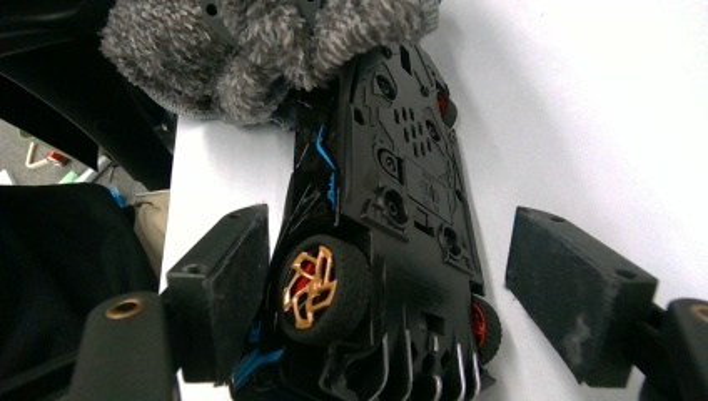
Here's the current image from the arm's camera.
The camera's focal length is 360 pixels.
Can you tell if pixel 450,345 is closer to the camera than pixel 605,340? Nope
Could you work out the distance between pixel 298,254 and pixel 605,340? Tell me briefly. 6.1 centimetres
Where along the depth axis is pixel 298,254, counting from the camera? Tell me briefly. Maybe 7.4 centimetres.
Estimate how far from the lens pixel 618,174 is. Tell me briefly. Around 13.8 centimetres.
